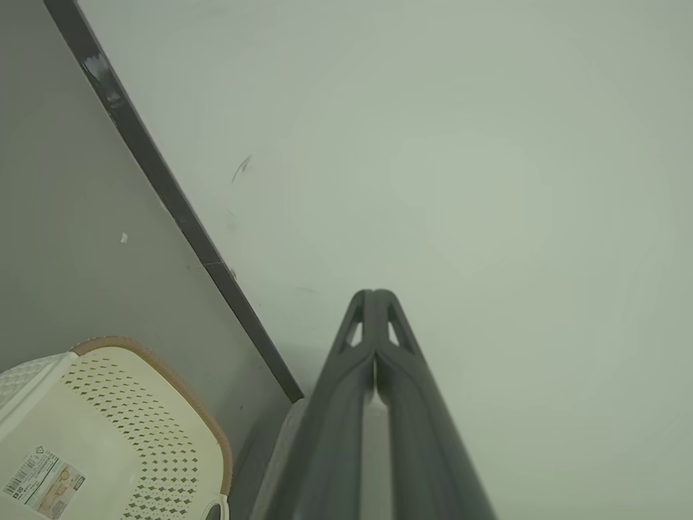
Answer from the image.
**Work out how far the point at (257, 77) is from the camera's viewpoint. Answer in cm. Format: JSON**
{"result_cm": 48.7}

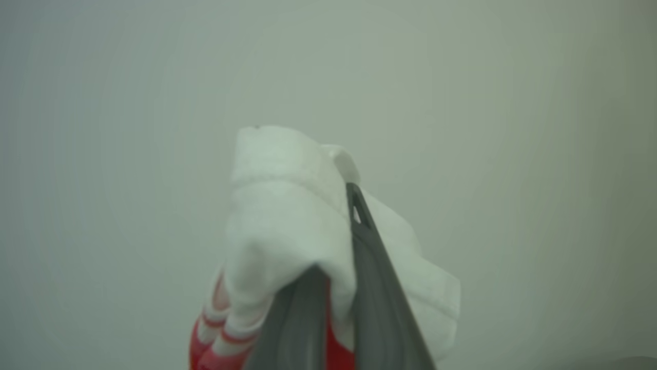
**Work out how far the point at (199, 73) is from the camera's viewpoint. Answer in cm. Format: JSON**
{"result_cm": 44.3}

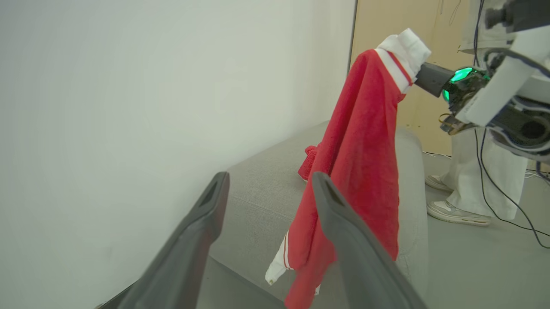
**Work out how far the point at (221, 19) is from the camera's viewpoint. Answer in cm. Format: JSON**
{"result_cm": 57.9}

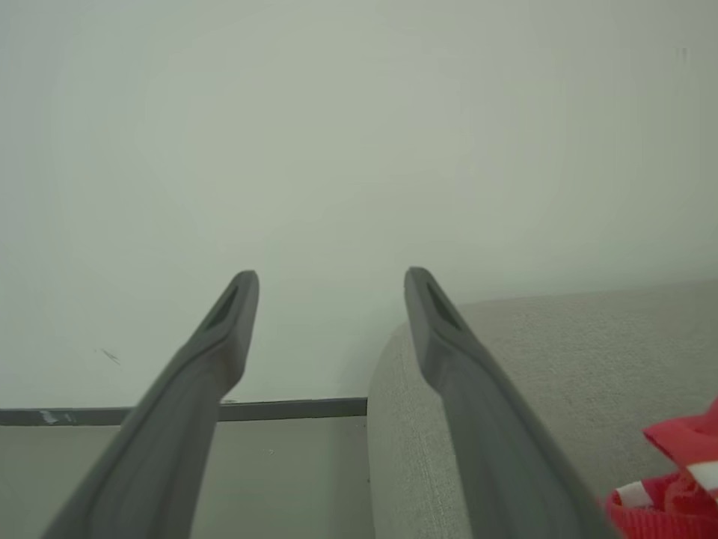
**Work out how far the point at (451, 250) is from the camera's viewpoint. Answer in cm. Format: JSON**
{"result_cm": 51.4}

